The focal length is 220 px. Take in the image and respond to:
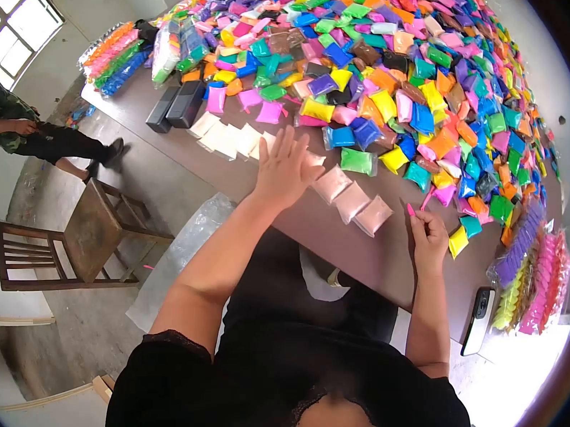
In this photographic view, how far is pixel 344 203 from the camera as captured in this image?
15.92 inches

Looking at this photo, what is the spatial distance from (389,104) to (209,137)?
407mm

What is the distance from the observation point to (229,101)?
48.9cm

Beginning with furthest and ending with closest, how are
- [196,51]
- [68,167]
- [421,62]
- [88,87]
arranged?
[68,167]
[88,87]
[196,51]
[421,62]

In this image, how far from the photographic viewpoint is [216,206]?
0.95 m

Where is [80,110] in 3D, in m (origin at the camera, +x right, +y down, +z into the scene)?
(-2.074, -1.066, 1.328)

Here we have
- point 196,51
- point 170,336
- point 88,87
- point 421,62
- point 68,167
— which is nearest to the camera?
point 170,336

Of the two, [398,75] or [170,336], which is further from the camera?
[398,75]

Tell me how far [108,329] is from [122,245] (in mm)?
608

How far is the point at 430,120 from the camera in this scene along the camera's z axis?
0.36 m

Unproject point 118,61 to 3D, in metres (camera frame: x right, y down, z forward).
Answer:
(-0.617, -0.586, 0.507)

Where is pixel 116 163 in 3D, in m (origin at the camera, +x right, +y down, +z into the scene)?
(-1.181, -0.349, 1.192)

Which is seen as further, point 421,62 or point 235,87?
point 235,87

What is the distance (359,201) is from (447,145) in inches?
9.55

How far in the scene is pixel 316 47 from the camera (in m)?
0.42

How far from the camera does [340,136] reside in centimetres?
43.2

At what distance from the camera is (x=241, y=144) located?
44.5 centimetres

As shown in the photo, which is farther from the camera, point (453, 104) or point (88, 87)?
point (88, 87)

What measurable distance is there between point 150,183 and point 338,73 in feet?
4.03

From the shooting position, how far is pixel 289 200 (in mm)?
380

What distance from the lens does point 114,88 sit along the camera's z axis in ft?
1.75

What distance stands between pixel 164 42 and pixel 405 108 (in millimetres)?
708

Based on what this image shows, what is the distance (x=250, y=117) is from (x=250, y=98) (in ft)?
0.16
